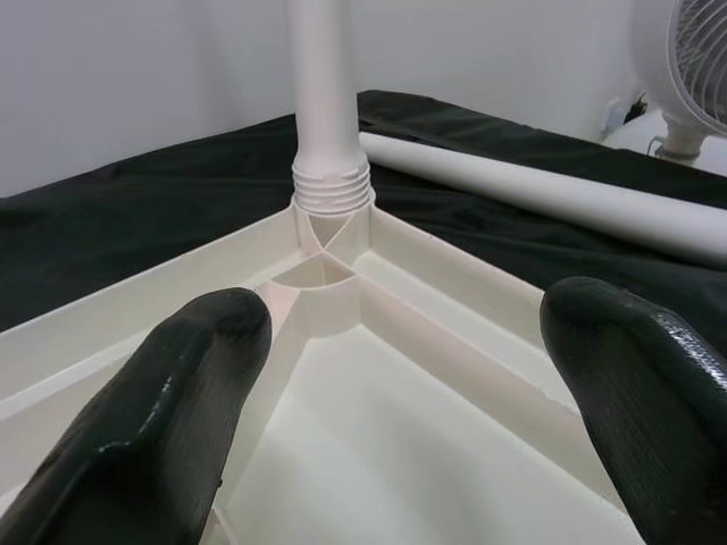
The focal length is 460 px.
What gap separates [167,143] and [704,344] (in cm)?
43.7

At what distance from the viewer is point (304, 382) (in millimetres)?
206

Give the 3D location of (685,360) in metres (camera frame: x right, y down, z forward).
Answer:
(0.044, 0.013, 0.063)

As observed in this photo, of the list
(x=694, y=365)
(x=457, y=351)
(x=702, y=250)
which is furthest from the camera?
(x=702, y=250)

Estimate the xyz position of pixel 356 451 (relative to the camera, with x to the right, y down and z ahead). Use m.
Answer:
(-0.005, 0.070, 0.175)

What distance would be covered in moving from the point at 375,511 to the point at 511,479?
5.0 centimetres

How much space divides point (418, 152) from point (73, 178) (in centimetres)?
29.3

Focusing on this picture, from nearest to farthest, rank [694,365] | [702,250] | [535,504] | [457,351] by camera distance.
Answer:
[694,365], [535,504], [457,351], [702,250]

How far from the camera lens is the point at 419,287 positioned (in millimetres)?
257

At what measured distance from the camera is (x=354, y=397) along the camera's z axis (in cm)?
19.7

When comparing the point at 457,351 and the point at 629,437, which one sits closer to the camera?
the point at 629,437

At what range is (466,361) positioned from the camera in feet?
0.67

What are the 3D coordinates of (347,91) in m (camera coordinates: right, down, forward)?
(-0.013, -0.099, 0.257)

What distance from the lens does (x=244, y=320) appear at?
0.09 m

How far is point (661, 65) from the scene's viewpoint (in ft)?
1.54

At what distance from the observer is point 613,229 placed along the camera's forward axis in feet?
1.01

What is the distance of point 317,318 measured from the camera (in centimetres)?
22.9

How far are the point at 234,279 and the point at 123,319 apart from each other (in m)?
0.06

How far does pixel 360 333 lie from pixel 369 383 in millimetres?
30

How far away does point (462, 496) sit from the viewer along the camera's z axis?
0.16 metres

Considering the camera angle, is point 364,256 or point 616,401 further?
point 364,256

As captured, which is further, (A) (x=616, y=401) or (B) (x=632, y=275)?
(B) (x=632, y=275)

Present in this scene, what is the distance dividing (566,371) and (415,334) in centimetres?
13.0
